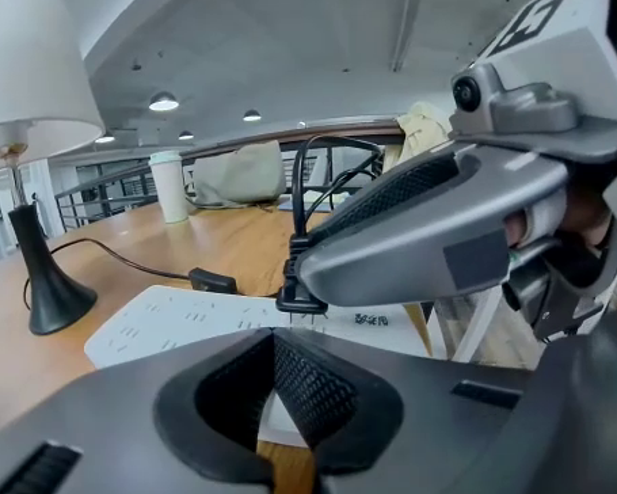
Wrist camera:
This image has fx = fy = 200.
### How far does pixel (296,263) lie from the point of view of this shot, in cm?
8.8 centimeters.

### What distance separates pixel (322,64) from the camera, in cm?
337.9 centimeters.

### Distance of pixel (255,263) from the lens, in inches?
10.4 inches.

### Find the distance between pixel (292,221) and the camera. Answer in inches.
16.9 inches.

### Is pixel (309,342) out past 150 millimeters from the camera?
No.

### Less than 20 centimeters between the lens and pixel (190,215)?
No.

